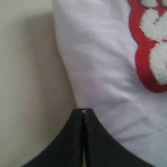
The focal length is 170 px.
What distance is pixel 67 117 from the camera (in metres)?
0.18

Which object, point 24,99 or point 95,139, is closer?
point 95,139

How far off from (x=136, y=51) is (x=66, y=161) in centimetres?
12.1

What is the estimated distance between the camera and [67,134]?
84 millimetres

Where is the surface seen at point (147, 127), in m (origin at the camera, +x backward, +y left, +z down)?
(-0.147, -0.053, 0.036)

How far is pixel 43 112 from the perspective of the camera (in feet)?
0.55

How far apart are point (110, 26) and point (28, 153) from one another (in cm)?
13.8

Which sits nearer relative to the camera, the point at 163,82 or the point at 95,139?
the point at 95,139

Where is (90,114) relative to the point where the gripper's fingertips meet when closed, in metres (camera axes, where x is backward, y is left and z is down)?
(0.017, -0.005, -0.007)

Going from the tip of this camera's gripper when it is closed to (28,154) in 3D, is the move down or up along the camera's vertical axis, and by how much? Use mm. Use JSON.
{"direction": "down", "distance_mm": 38}

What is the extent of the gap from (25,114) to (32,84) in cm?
2.9

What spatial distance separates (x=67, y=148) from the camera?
7.2 cm

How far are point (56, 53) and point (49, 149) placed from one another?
0.416 ft

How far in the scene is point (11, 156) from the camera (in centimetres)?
15.4

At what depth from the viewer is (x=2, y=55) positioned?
0.536 ft

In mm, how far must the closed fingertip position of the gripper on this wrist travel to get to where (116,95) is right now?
39

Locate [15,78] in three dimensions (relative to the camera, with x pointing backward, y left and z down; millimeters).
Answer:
(-164, 66, -5)

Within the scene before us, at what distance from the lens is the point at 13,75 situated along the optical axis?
0.540ft

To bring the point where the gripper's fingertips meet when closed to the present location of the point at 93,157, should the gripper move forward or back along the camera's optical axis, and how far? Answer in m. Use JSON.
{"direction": "back", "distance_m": 0.056}

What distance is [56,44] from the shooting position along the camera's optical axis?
0.18 m

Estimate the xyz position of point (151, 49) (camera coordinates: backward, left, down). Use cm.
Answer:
(-15.6, -6.2, -3.1)

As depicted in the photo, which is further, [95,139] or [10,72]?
[10,72]

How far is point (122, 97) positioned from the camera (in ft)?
0.47

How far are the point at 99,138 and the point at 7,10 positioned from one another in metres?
0.16

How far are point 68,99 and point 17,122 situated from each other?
0.171 ft
